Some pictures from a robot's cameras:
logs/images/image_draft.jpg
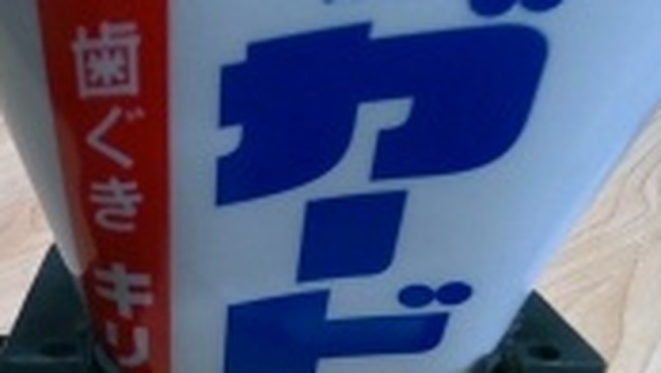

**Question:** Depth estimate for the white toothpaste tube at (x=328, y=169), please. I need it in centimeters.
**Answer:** 5.7

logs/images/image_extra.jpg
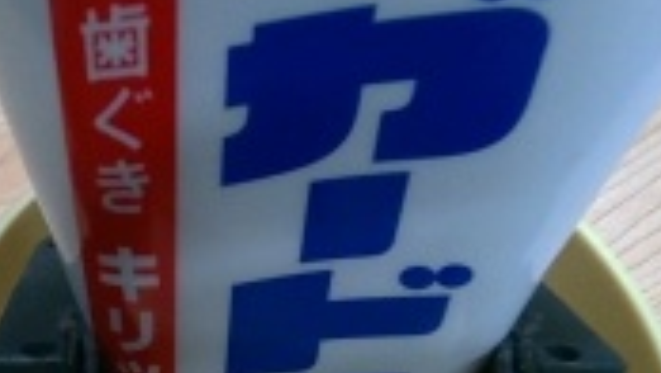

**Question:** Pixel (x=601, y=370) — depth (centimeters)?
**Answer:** 8.0

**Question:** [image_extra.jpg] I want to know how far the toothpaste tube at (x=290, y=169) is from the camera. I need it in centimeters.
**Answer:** 5.7

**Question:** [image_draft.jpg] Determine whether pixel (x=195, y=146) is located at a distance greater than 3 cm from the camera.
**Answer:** yes

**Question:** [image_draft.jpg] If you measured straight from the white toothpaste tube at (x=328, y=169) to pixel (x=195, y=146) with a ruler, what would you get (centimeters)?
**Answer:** 0.9

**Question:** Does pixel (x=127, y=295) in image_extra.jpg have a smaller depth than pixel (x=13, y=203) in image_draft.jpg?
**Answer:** yes

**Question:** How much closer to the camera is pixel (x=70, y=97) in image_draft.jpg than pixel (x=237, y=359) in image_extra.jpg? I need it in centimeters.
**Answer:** 2.1

